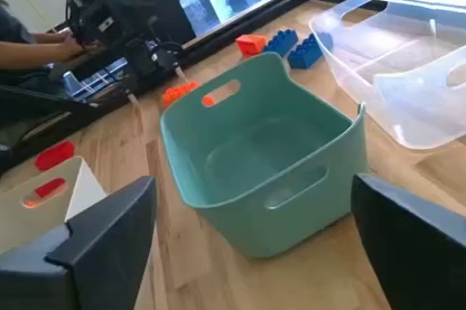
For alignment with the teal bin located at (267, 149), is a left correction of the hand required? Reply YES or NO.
NO
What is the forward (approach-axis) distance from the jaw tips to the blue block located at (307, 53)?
41.3 centimetres
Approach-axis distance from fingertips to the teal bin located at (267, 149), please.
26.5 centimetres
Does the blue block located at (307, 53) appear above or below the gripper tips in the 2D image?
above
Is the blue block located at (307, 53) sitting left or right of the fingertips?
right
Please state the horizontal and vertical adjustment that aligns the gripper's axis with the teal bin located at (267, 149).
right 3.7 centimetres, down 10.4 centimetres
